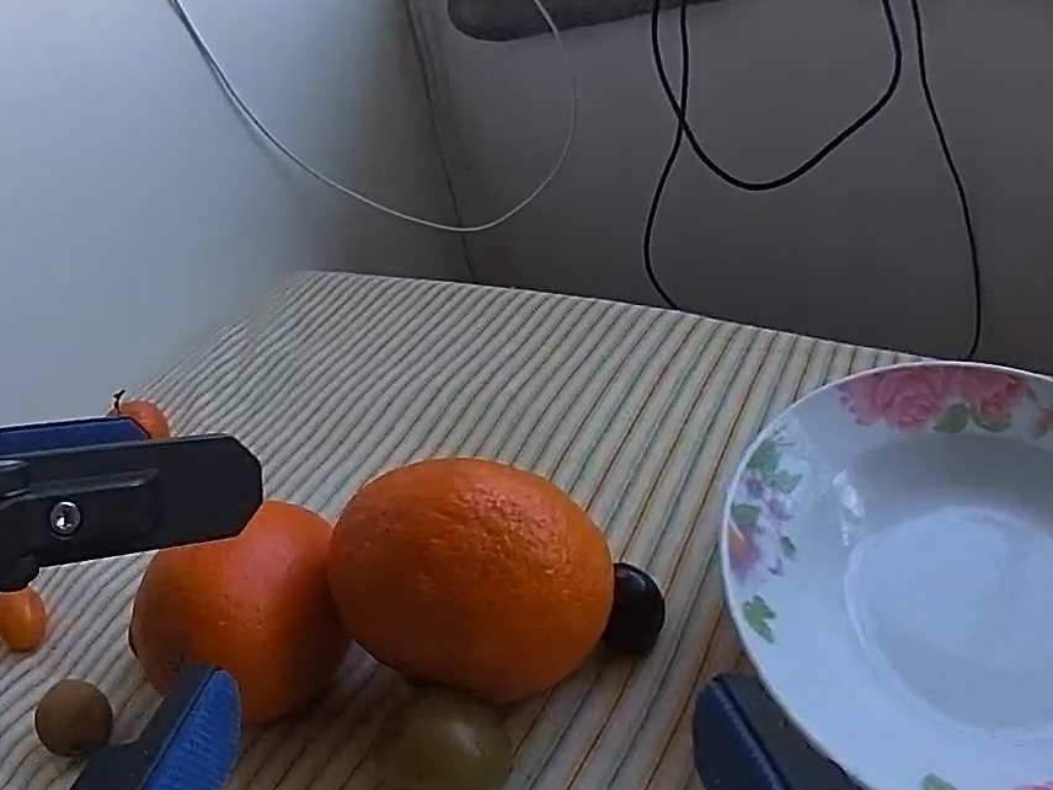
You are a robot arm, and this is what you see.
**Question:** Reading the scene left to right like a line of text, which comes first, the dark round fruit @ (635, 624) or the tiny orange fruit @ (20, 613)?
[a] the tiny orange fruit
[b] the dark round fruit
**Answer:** [a] the tiny orange fruit

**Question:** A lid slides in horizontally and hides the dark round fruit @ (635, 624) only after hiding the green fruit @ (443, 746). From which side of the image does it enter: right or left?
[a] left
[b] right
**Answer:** [a] left

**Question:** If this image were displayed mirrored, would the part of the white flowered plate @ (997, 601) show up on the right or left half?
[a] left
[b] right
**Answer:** [a] left

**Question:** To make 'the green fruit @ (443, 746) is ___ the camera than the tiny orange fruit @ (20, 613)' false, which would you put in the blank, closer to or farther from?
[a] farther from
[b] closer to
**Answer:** [a] farther from

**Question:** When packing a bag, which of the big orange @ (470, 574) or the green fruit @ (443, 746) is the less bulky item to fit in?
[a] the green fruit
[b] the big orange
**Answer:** [a] the green fruit

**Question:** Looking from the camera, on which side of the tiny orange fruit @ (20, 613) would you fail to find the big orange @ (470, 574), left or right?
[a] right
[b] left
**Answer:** [b] left

